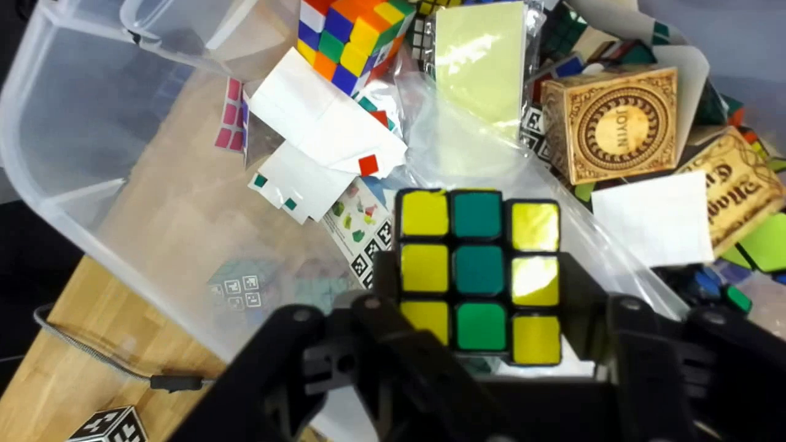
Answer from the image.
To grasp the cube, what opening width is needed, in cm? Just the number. 5.1
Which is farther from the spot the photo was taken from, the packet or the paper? packet
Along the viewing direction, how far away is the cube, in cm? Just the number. 14.2
